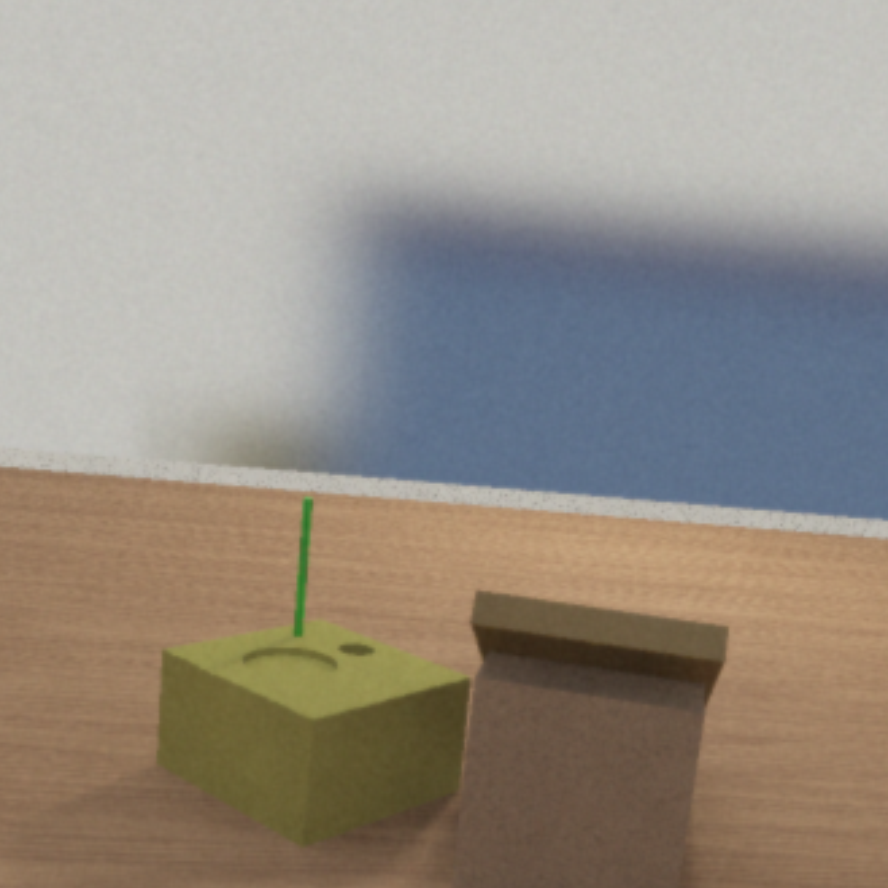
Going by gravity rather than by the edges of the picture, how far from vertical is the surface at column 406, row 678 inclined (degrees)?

89 deg.

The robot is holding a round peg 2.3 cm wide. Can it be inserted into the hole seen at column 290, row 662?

Yes.

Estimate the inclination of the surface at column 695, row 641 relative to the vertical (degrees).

30 deg.

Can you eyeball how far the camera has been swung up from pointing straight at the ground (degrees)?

82 deg.

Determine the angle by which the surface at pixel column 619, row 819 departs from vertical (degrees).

0 deg.

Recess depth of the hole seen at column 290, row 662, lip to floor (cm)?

0.4 cm.

